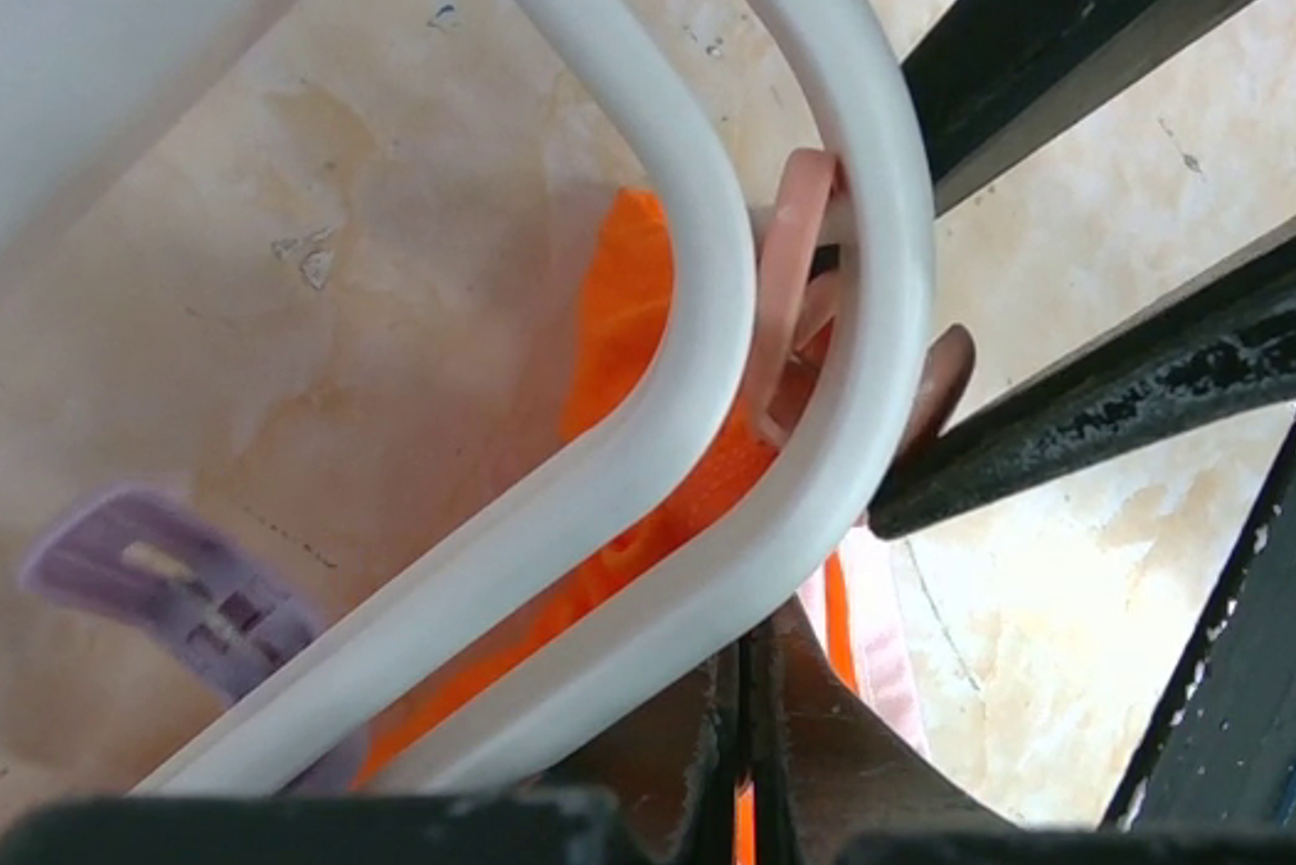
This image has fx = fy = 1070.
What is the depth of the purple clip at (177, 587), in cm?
19.6
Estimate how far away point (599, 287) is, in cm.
23.0
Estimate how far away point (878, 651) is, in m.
0.274
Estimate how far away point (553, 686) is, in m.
0.082
